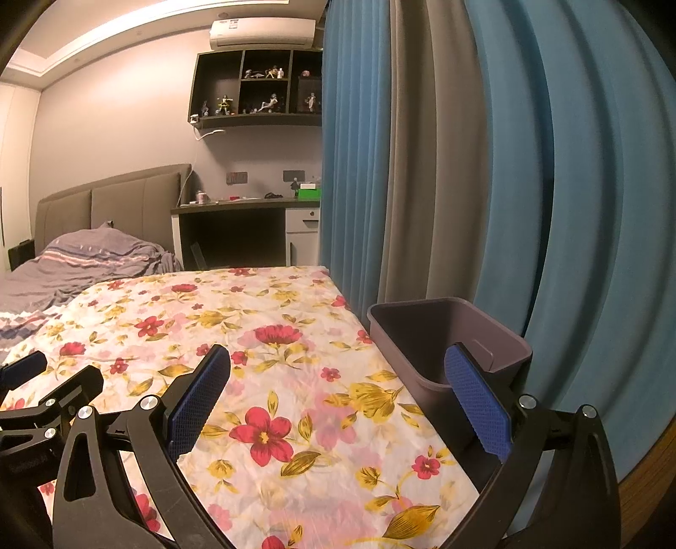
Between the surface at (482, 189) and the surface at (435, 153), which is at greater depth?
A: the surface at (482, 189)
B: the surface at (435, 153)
B
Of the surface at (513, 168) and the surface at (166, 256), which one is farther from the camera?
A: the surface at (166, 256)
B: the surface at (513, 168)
A
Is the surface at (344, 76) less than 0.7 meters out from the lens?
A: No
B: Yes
A
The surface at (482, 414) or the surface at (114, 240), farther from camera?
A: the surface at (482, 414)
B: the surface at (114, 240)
B
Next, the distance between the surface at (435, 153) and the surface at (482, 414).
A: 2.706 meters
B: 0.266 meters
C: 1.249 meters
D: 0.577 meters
D
